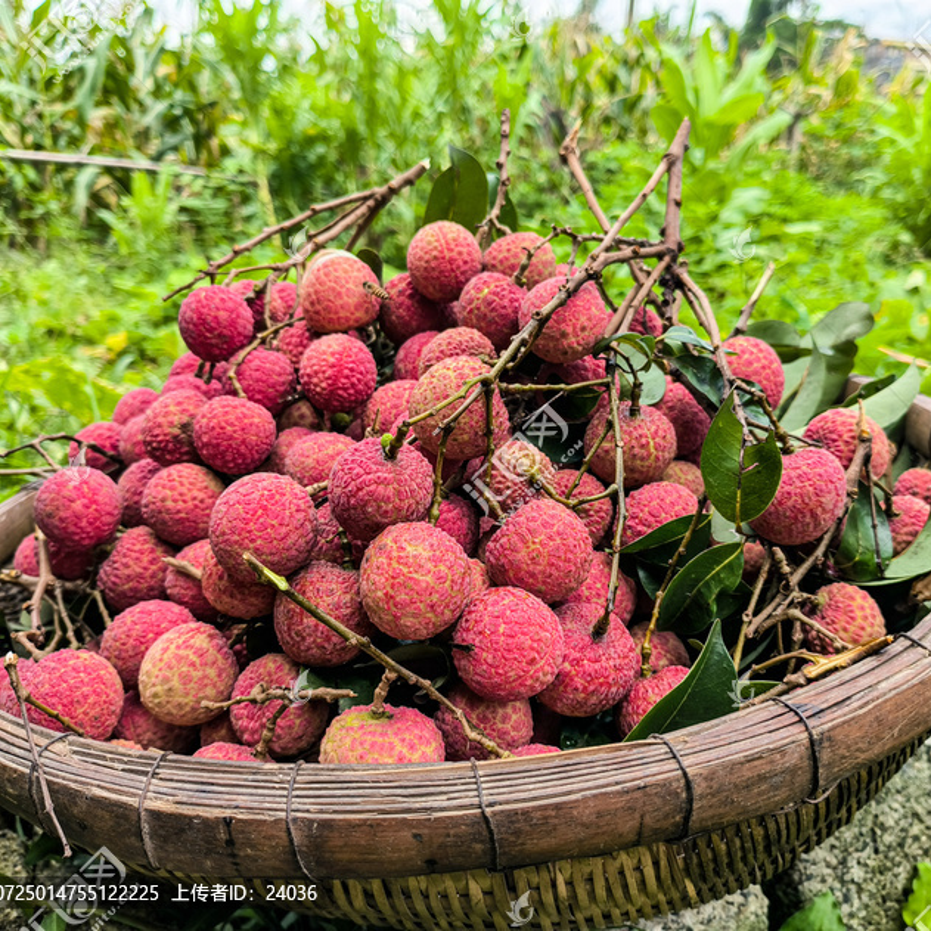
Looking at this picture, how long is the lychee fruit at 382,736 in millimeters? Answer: around 31 millimetres
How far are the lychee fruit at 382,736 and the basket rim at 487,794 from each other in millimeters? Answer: roughly 40 millimetres
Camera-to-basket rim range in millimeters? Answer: The depth is 238 millimetres.
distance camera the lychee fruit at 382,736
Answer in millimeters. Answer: I'd estimate 265 millimetres.
